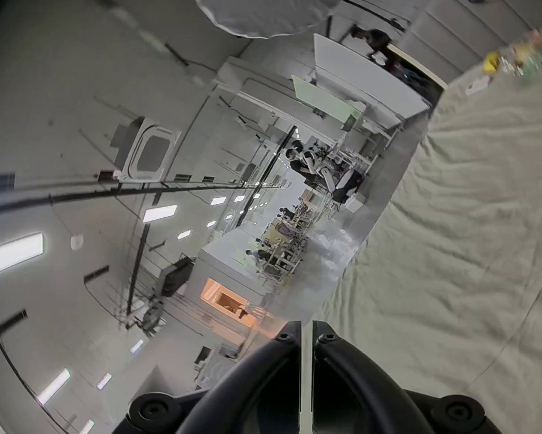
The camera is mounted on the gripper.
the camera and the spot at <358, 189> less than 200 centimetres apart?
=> No
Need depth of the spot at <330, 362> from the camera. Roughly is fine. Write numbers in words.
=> Seven centimetres
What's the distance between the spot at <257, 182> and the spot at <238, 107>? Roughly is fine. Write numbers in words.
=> Two hundred eighty centimetres
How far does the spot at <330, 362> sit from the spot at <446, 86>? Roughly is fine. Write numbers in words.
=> One hundred thirty-five centimetres
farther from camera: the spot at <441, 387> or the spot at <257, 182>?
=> The spot at <257, 182>
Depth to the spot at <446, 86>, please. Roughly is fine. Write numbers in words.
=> Seventy-four centimetres
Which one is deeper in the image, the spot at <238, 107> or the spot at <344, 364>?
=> The spot at <238, 107>
